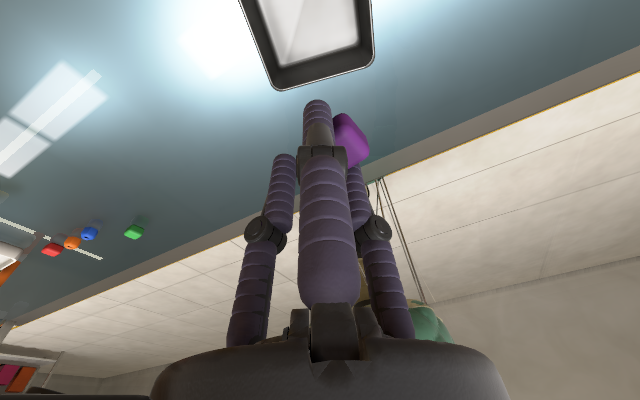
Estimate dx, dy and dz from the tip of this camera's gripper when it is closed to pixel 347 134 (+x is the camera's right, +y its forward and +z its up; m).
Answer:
(0.014, -0.017, 0.009)

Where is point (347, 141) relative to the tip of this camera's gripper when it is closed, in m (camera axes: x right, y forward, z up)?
(0.014, -0.015, 0.007)

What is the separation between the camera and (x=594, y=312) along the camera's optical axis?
8.355 ft

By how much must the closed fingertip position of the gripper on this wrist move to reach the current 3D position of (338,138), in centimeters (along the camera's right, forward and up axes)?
(1.0, -1.6, 0.8)

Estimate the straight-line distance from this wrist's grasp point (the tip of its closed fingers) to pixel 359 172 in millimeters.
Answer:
24

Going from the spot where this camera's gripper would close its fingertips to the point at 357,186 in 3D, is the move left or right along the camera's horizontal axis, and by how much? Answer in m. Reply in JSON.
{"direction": "right", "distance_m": 0.020}

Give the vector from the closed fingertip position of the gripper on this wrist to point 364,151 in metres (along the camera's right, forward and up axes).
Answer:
(0.023, -0.009, 0.003)

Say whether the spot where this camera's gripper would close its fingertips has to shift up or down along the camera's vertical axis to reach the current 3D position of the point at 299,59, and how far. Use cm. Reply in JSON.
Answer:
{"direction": "up", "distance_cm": 13.1}

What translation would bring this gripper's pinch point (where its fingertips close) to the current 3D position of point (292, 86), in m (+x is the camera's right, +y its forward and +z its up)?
(-0.025, 0.106, 0.088)

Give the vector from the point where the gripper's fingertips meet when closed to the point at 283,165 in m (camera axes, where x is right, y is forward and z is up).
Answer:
(-0.018, 0.003, -0.002)

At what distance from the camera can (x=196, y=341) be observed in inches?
154.71

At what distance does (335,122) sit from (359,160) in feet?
0.07

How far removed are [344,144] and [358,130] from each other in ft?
0.04

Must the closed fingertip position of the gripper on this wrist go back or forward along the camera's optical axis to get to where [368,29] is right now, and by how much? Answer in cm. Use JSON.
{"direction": "forward", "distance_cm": 8.2}

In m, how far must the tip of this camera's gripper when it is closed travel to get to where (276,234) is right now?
0.04

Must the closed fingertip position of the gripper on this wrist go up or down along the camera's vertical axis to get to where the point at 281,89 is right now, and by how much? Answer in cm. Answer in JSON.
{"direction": "up", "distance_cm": 8.6}

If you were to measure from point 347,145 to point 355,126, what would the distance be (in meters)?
0.01

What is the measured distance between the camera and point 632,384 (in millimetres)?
2182

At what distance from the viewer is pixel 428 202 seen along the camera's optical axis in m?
1.76

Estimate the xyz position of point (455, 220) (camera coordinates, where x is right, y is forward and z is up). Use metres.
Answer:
(1.078, 1.947, -0.163)
